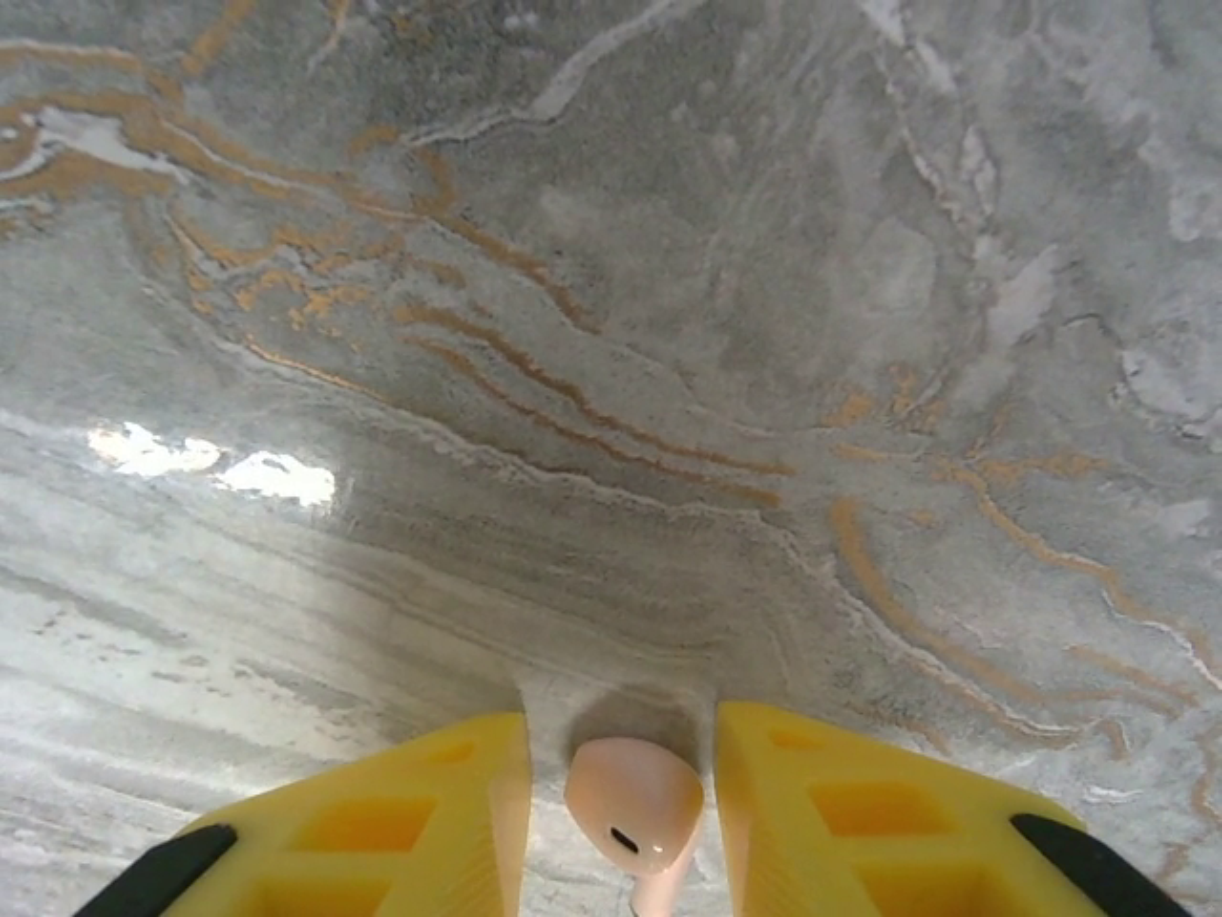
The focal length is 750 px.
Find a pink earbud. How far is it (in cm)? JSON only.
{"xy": [631, 799], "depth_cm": 8.9}
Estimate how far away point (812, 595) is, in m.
0.086
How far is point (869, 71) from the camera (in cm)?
6.4
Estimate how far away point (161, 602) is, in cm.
8.1
